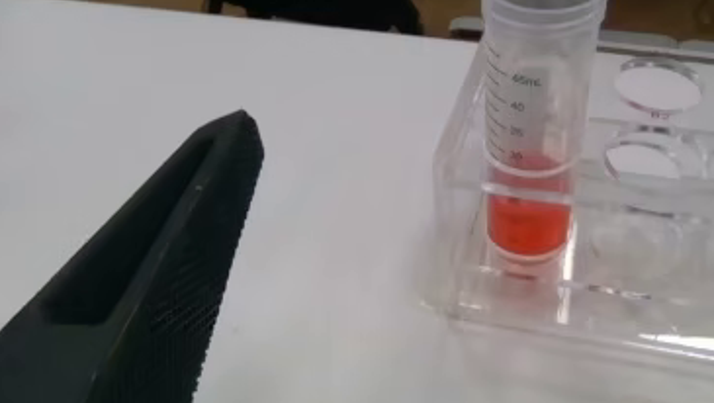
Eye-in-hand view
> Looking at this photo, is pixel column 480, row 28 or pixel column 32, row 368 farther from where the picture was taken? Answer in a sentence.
My answer is pixel column 480, row 28.
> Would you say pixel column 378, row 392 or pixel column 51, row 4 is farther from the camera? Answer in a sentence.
That's pixel column 51, row 4.
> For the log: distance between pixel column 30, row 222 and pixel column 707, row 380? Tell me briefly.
Looks like 27.5 cm.
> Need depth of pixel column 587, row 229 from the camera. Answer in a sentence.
The camera is 22.7 cm from pixel column 587, row 229.
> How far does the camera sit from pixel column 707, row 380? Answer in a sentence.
I'd estimate 19.4 cm.
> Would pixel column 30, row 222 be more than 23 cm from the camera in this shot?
Yes
